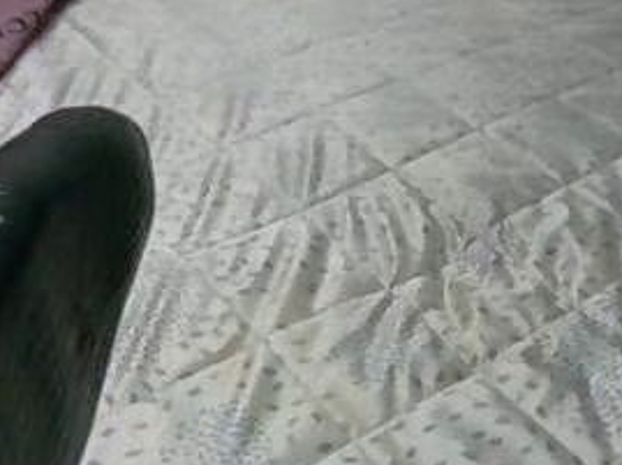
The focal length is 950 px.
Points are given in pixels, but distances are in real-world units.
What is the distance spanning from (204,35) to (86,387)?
821 mm

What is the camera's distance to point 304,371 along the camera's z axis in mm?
594

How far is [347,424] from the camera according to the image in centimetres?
56.6

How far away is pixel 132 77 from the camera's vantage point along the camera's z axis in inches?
32.67

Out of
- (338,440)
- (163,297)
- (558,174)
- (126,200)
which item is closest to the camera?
(126,200)

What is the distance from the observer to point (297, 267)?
660 mm

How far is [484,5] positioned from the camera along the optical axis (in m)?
0.935

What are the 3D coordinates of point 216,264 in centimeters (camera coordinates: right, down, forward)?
(-6.4, 2.1, 66.2)

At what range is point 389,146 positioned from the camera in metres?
0.759

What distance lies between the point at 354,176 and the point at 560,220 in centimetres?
16.1

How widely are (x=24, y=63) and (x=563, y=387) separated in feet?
1.797

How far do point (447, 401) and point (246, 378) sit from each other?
4.82 inches

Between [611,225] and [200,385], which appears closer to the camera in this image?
[200,385]

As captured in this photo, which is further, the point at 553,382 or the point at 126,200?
the point at 553,382

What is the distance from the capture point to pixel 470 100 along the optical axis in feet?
2.661

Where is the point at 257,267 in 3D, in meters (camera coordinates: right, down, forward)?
(-0.036, 0.023, 0.660)

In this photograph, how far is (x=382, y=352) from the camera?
605 millimetres

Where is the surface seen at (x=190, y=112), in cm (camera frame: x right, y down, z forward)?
(-10.0, -10.2, 79.2)

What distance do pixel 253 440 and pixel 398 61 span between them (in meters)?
0.419

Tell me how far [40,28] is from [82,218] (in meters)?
0.859

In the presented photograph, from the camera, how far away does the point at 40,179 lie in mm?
81

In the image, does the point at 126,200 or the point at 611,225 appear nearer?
the point at 126,200

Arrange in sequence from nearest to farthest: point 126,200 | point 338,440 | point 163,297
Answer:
point 126,200 < point 338,440 < point 163,297
